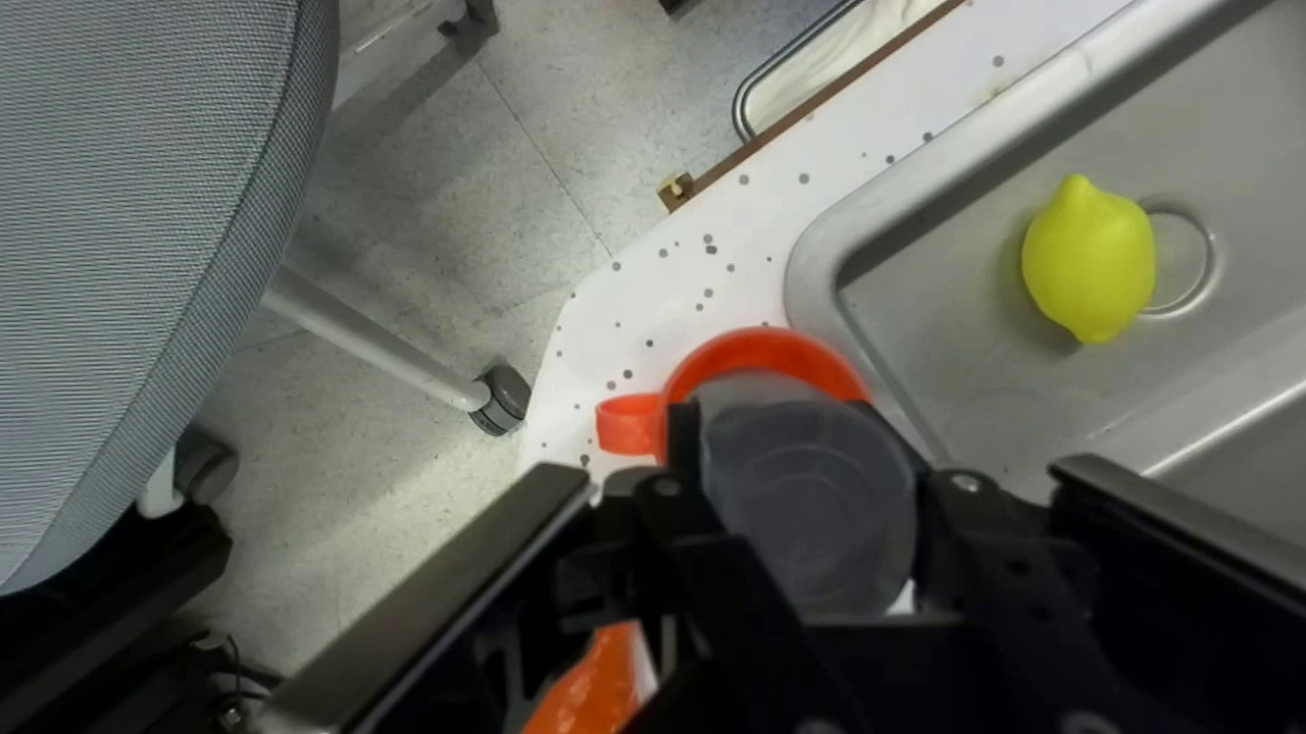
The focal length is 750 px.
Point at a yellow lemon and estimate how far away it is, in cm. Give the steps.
Pixel: (1090, 243)
Opposite edges: (1035, 217), (1147, 301)
Apparent size = √((1147 - 1035)² + (301 - 217)²) = 140 px
Actual size ≈ 4.5 cm
Depth = focal length × actual size / apparent size = 750 × 4.5 / 140 = 24.1 cm
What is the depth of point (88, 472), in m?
0.370
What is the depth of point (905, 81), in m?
0.205
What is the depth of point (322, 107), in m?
0.366
